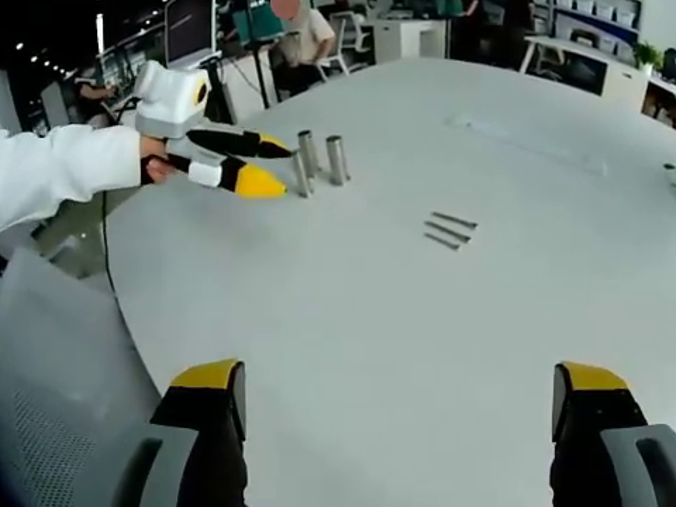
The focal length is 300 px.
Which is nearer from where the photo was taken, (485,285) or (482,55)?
(485,285)

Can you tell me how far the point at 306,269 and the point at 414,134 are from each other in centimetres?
31.0

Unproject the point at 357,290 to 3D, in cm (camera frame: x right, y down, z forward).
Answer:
(1.7, 3.3, 26.5)

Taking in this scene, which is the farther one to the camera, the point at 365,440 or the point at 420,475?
the point at 365,440

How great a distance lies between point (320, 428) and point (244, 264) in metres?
0.19

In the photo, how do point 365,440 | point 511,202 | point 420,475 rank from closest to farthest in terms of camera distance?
point 420,475
point 365,440
point 511,202

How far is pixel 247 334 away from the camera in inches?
9.93

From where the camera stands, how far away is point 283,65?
2.02 meters

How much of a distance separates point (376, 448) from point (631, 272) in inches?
12.06

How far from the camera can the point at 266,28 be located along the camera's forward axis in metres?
1.43

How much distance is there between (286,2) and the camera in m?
1.42

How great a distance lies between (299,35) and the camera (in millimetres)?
1755

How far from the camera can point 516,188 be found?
12.81 inches

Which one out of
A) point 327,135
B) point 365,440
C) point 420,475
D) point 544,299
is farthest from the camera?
point 327,135

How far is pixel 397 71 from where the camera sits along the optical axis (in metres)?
0.79

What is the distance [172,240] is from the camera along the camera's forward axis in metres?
0.37

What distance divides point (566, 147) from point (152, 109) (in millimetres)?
594

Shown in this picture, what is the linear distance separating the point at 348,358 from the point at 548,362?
0.16m

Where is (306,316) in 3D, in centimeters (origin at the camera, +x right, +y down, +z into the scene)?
(-2.8, 5.4, 25.6)

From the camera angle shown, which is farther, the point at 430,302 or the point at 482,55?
the point at 482,55

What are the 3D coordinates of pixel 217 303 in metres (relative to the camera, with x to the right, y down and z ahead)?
(-0.122, 0.051, 0.281)

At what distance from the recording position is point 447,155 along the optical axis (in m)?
0.40

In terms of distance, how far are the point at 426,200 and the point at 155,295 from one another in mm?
339
